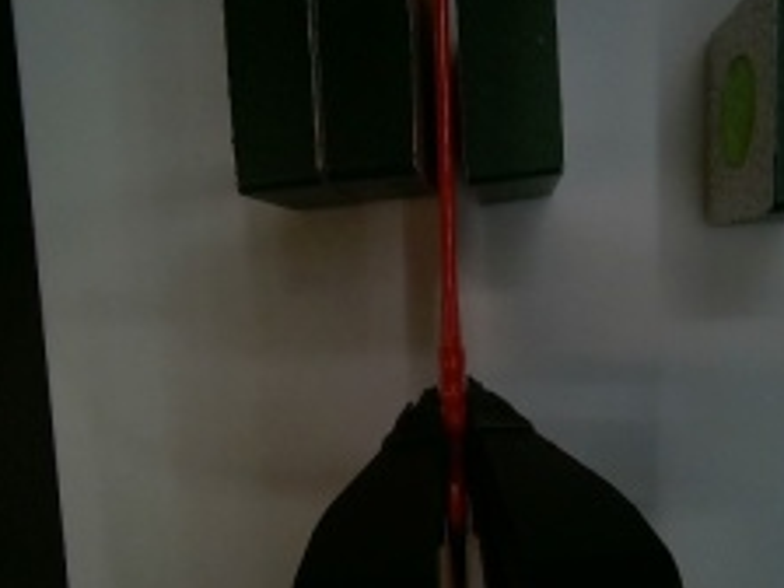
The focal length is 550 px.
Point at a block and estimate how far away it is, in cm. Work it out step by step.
Location: (509, 85)
Edges: (461, 73), (559, 67)
Span in the image = √((559 - 461)² + (73 - 67)²) = 98 px
Real span ≈ 1.9 cm
Depth = focal length × real span / span in the image = 550 × 1.9 / 98 = 10.7 cm
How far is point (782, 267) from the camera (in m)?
0.138
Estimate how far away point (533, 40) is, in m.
0.103
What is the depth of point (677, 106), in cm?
13.7
